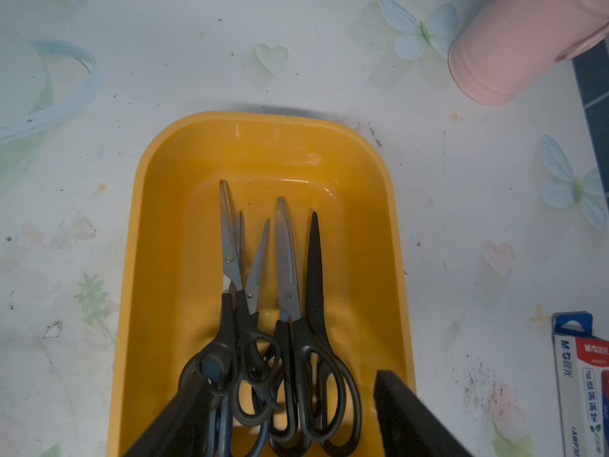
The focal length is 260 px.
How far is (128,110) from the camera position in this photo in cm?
22.1

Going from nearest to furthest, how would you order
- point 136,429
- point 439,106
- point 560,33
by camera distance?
point 136,429 → point 560,33 → point 439,106

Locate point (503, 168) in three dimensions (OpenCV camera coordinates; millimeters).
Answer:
(217, -61, 302)

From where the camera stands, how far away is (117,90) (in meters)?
0.223

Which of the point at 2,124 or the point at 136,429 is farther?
the point at 2,124

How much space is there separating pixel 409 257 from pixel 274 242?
5.06 inches

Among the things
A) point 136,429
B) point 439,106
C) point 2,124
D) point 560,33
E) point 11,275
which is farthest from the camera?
point 439,106

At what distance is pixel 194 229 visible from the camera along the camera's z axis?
207 mm

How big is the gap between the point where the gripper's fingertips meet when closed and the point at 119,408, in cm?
10.7

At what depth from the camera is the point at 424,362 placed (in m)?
0.230

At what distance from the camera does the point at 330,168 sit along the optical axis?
8.78 inches

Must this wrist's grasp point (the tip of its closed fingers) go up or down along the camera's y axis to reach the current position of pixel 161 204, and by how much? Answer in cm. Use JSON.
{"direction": "up", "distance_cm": 6.9}

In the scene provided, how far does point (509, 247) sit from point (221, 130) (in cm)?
29.6

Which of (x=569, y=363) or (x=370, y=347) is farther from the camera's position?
(x=569, y=363)

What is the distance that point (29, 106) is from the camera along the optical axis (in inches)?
7.94

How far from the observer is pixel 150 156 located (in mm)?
152

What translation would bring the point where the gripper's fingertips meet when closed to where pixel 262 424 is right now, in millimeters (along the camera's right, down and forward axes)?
(-21, 67, 70)

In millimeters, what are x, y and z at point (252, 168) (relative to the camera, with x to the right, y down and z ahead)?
(-46, -48, 222)

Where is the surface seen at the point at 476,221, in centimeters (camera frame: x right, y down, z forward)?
(17.4, -0.6, 27.7)

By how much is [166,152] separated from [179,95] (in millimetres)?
104

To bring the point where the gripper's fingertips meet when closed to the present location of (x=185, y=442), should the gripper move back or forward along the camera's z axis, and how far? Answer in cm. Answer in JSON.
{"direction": "back", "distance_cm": 2.1}

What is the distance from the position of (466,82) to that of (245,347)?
1.129 feet

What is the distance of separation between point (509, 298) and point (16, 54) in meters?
0.499

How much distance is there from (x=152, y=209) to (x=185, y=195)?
0.160 ft

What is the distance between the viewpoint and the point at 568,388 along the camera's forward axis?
24.6 centimetres

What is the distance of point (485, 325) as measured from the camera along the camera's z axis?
0.826 feet

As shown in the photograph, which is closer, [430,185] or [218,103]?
[218,103]
